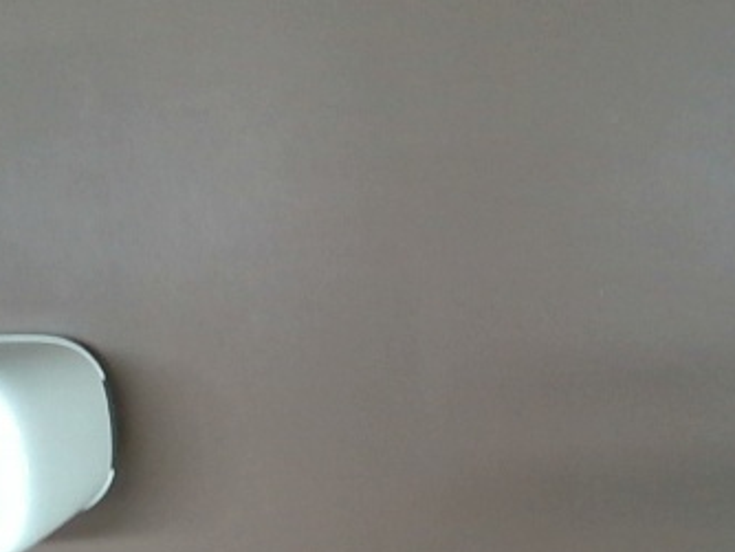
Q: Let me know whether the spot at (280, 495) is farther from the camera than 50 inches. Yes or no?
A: no
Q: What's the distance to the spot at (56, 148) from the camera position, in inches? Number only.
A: 24.9
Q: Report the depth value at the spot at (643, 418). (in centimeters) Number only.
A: 63.0
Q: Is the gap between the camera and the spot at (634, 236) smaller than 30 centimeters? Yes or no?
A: no
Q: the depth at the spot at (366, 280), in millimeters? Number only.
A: 631
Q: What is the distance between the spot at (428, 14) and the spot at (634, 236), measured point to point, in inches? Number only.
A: 8.5
